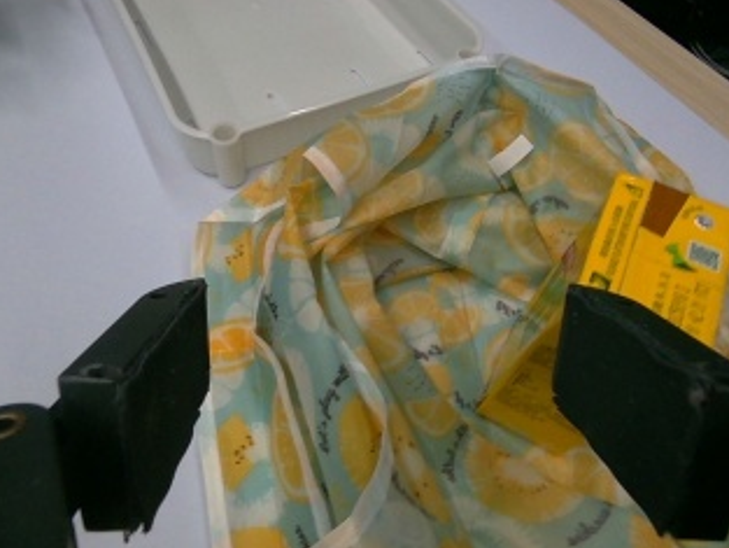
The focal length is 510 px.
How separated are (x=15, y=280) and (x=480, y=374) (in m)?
0.24

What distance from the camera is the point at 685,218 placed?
6.81 inches

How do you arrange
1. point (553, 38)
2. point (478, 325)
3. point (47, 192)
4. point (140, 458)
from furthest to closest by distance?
point (553, 38) → point (47, 192) → point (478, 325) → point (140, 458)

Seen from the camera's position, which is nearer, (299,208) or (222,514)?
(222,514)

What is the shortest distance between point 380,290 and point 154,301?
0.609 feet

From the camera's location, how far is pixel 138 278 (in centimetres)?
26.0

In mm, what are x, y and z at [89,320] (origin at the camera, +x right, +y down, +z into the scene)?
(-138, 23, 245)

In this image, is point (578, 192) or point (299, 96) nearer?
point (578, 192)

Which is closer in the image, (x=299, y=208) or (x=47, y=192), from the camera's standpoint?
(x=299, y=208)

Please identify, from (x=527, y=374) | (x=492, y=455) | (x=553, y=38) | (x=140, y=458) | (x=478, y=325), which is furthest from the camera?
(x=553, y=38)

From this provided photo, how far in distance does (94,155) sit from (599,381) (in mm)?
312

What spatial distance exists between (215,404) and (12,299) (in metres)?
0.13

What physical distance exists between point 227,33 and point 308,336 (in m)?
0.29

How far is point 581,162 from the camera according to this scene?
0.891ft

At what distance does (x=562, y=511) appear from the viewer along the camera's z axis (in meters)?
0.20

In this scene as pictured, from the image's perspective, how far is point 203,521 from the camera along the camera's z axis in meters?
0.20

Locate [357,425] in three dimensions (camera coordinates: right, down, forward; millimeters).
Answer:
(-3, 52, 176)

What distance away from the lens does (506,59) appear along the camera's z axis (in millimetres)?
258

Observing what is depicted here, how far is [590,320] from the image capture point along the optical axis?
3.53 inches

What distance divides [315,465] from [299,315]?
0.06m

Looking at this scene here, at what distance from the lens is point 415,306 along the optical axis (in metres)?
0.26

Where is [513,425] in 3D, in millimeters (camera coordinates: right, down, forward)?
(65, 67, 227)

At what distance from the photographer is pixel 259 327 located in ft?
0.73
